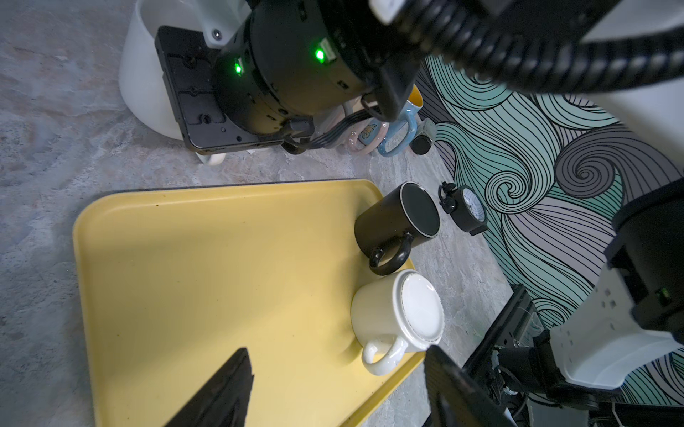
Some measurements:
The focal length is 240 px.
Question: If the white mug at (144, 81) rolls and bumps the black mug at (400, 221), does the black mug at (400, 221) get pushed right or left as the camera sees it?
Answer: right

Question: In a re-render with exponential distance fog, which would show stronger contrast, the white mug at (144, 81) or the black mug at (400, 221)?
Answer: the white mug

Question: If this photo were flipped vertically, top to bottom, would the cream mug at (400, 314) be on the left or right side of the white mug at (144, 81)?
Answer: right

Question: To drag a selection box from the center of the black mug at (400, 221) to the center of the white mug at (144, 81) in top-origin pixel coordinates, would the y displacement be negative or positive?
Answer: negative

